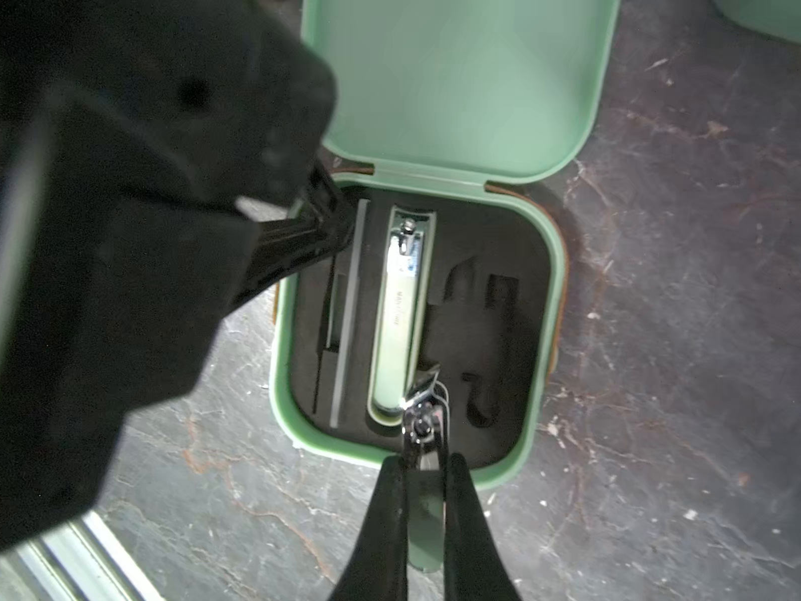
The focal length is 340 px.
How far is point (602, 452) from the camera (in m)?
0.14
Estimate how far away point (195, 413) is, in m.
0.17
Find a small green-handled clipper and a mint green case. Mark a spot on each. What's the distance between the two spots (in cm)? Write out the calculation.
Small green-handled clipper: pixel (402, 301), depth ≈ 14.3 cm
Mint green case: pixel (469, 82), depth ≈ 13.6 cm
Difference in the image plane ≈ 8.7 cm
Depth difference = 14.3 - 13.6 = 0.7 cm
Distance = √(difference in the image plane² + depth difference²) = √(8.7² + 0.7²) = 8.7 cm
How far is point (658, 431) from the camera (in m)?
0.14
